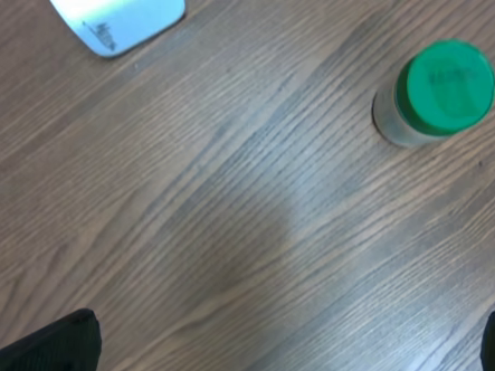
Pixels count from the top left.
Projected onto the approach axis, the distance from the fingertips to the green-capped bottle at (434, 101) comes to 19.1 cm.
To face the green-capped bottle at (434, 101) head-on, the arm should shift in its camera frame up.
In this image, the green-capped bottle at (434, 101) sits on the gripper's right.
